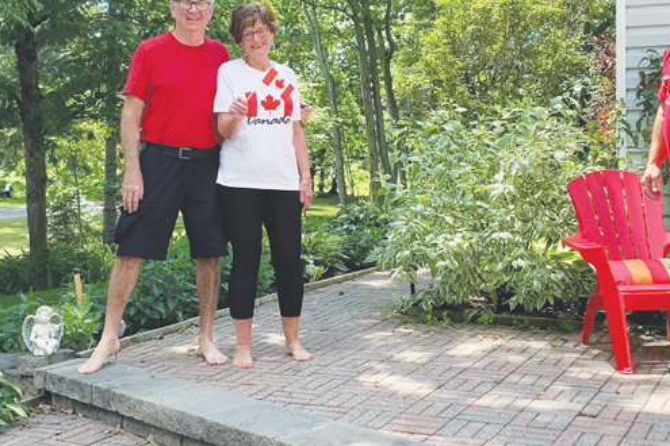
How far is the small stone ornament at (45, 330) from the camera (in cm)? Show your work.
Opposite edges: (42, 305), (42, 356)
Real size: about 25.1 cm
Size in pixels = 356 - 305 = 51 px
Focal length: about 810 px
Depth = focal length * real size / size in pixels = 810 * 25.1 / 51 = 398.6 cm
